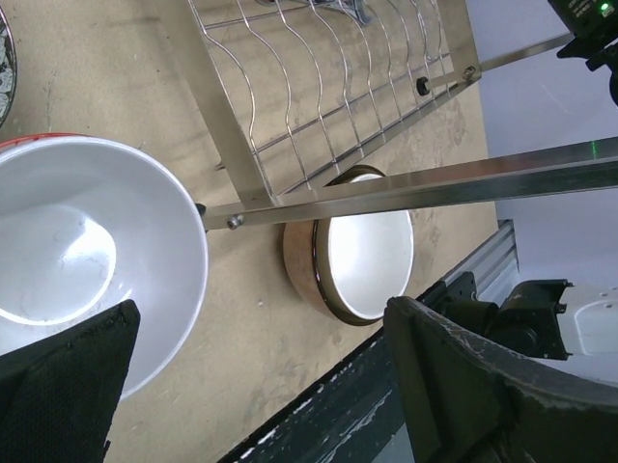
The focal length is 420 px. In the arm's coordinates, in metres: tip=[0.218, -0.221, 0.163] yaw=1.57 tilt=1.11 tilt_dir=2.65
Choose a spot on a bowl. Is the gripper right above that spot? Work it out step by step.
Bowl: pixel (348, 253)
Going straight down, the gripper lands at: (166, 295)
Error right in the image ~ 0.202 m
Error up in the image ~ 0.027 m
Image right, in the arm's axes = (cos(yaw), sin(yaw)) = (cos(1.57), sin(1.57)) = (0.001, 1.000)
Image up, in the arm's axes = (-sin(yaw), cos(yaw)) = (-1.000, 0.001)
Move = error right * image right + error up * image up = 0.202 * (0.001, 1.000) + 0.027 * (-1.000, 0.001) = (-0.027, 0.202) m
Target = tip + move = (0.218, -0.221) + (-0.027, 0.202) = (0.191, -0.019) m
Distance to move = sqrt((-0.027)**2 + 0.202**2) = 0.204 m
Lined up (within 0.02 m)? 0.204 >= 0.02, so no
